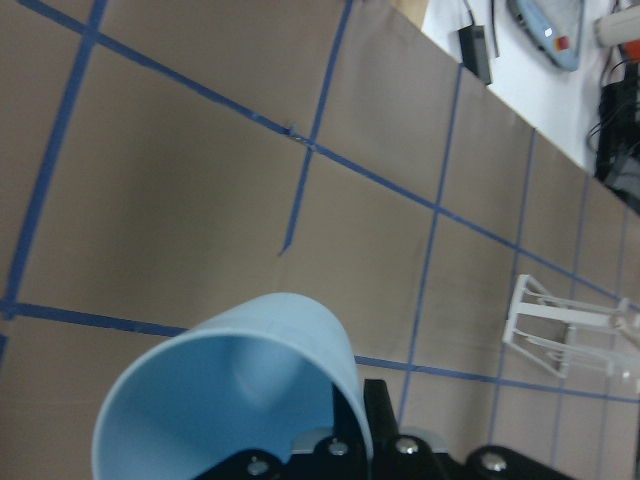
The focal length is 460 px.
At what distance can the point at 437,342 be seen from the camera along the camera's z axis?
2.300 ft

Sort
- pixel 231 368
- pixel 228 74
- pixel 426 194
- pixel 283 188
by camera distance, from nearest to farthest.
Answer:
1. pixel 231 368
2. pixel 228 74
3. pixel 283 188
4. pixel 426 194

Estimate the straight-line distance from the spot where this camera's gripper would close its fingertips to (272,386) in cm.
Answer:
7.3

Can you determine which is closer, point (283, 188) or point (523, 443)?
point (283, 188)

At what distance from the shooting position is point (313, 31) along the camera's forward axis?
543 millimetres

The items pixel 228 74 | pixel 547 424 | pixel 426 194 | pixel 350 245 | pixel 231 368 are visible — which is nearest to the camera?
pixel 231 368

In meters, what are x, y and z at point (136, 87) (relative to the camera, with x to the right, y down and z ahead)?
(-0.170, -0.141, 0.422)

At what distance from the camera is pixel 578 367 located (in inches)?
39.15

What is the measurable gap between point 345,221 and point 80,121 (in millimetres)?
310

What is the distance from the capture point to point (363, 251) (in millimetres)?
603

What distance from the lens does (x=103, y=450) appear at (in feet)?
0.467

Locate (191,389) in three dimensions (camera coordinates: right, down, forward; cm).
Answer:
(-5.4, 6.0, 18.9)

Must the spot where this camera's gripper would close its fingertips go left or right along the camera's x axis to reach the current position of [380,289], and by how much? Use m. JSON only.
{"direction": "right", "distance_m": 0.065}

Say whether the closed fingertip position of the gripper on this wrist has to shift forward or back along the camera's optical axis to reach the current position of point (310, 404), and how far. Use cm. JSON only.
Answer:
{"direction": "forward", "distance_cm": 5.7}

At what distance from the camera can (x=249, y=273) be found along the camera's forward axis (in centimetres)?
49.9

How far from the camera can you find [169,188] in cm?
44.4

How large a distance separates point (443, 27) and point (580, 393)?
812 millimetres

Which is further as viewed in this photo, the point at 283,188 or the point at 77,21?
the point at 283,188

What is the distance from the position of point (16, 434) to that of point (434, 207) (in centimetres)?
56.1

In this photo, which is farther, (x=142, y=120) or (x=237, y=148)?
(x=237, y=148)

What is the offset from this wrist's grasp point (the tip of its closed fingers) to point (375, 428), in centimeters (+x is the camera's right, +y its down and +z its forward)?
(0.2, -0.7, -3.5)

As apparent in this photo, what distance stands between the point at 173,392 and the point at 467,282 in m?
0.636

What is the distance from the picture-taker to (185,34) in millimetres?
449

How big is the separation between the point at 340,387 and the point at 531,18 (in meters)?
1.000

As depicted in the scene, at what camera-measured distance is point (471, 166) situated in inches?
29.27

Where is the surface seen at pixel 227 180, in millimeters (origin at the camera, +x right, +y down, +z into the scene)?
(-99, -64, 481)

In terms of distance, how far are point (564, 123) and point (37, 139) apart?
1.014m
